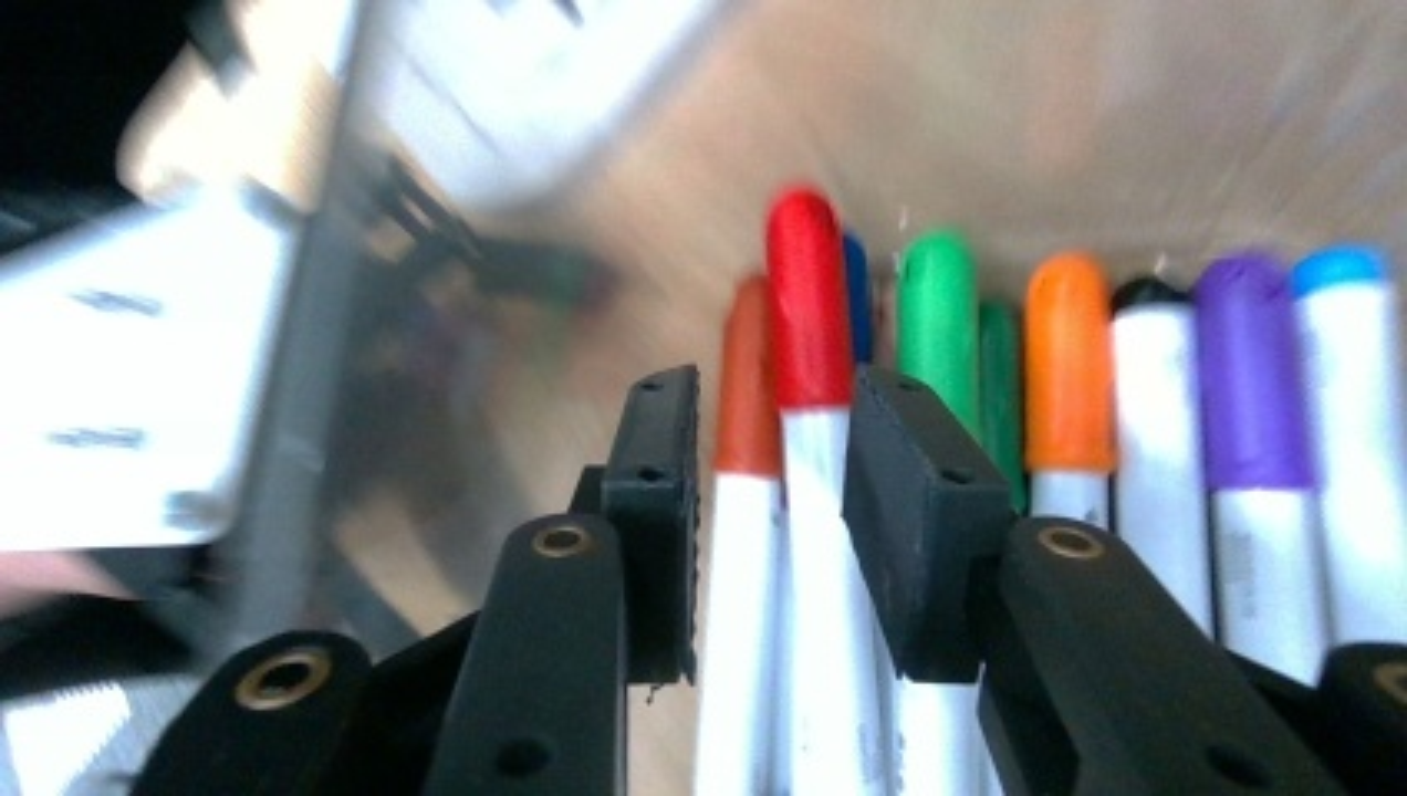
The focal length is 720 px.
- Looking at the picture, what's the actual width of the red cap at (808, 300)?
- 1.5 centimetres.
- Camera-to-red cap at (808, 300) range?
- 15.8 centimetres.
